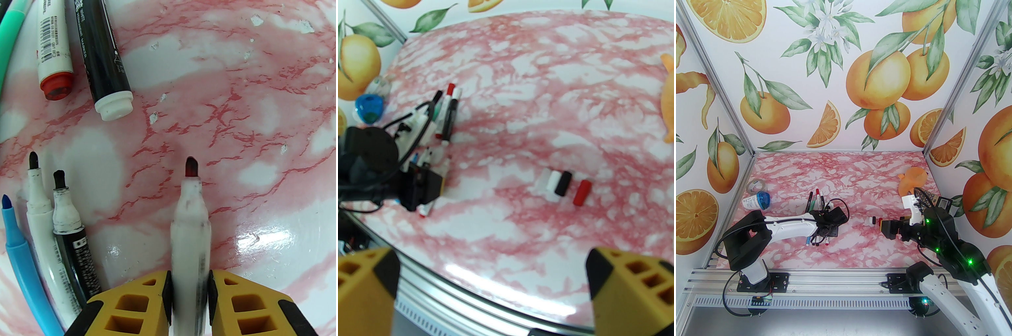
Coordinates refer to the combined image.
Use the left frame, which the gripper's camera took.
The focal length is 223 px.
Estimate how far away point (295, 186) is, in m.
0.095
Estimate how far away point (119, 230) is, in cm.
9.2
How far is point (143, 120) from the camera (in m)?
0.088
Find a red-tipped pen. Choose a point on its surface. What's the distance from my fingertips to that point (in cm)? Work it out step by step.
Where the fingertips would meet: at (178, 270), depth ≈ 9.2 cm
Red-tipped pen: at (190, 226), depth ≈ 7.8 cm
Forward = object depth − fingertip depth = 7.8 − 9.2 = -1.4 cm
Right of the fingertips ≈ 0.6 cm
Down from the fingertips ≈ -2.5 cm
Distance = √(forward² + right² + down²) = √((-1.4)² + 0.6² + (-2.5)²) = 2.9 cm
